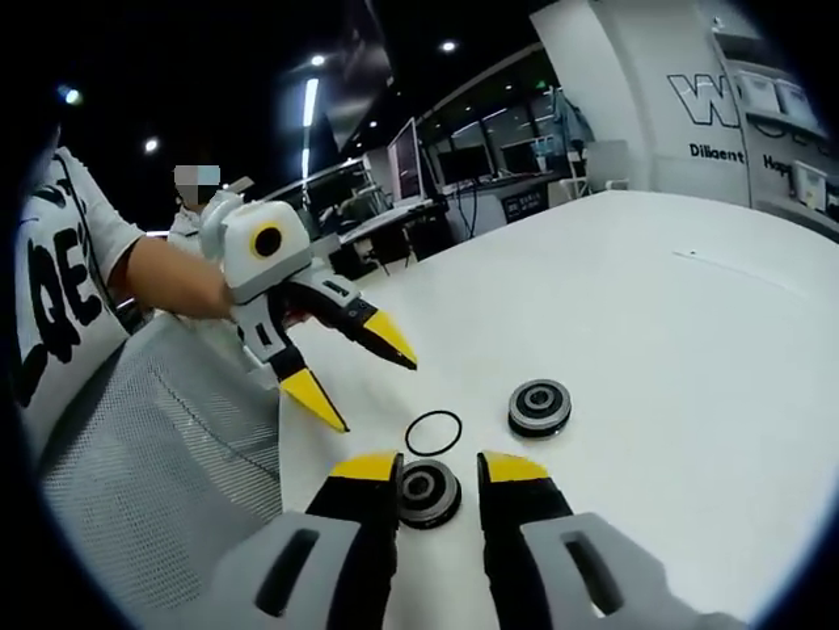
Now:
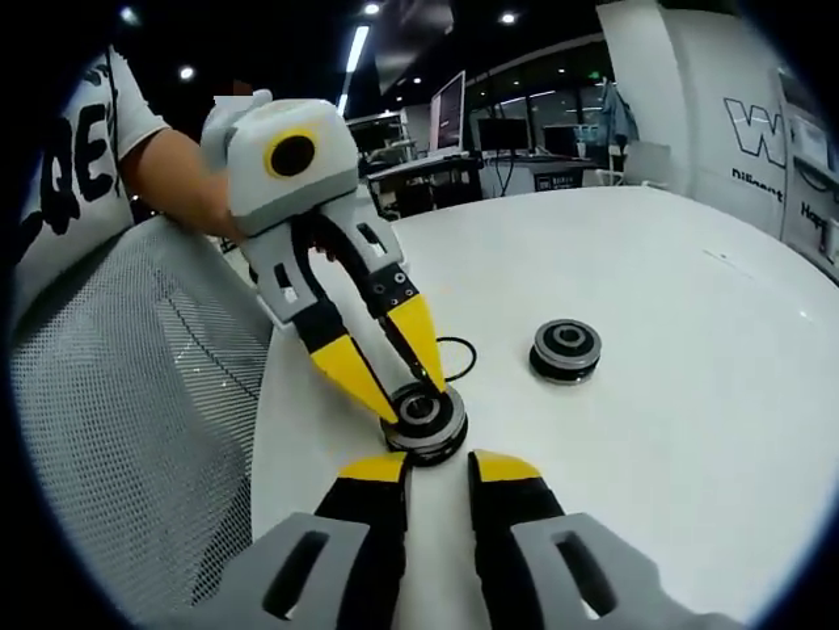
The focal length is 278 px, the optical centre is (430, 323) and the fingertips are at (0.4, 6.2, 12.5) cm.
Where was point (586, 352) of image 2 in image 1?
[557, 409]
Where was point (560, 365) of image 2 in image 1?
[535, 427]
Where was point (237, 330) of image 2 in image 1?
[246, 418]
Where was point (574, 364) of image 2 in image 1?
[548, 423]
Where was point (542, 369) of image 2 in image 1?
[520, 431]
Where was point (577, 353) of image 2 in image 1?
[548, 413]
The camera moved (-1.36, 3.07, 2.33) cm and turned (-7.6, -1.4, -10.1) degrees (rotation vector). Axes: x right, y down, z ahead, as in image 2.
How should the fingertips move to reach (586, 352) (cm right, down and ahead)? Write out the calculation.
Match in image 1: (557, 409)
Lens distortion: too large to triangulate
Estimated depth ≈ 14.0 cm
Right of the camera ≈ 8.9 cm
Down from the camera ≈ 1.7 cm
From the fingertips = (right, down, depth) - fingertips = (8.9, 1.7, 14.0) - (0.4, 6.2, 12.5) = (8.5, -4.5, 1.5) cm
Between the fingers? no
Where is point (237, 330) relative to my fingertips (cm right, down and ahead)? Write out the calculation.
Match in image 1: (246, 418)
Lens distortion: too large to triangulate
Estimated depth ≈ 23.1 cm
Right of the camera ≈ -19.4 cm
Down from the camera ≈ 0.7 cm
From the fingertips = (right, down, depth) - fingertips = (-19.4, 0.7, 23.1) - (0.4, 6.2, 12.5) = (-19.8, -5.5, 10.6) cm
Between the fingers? no
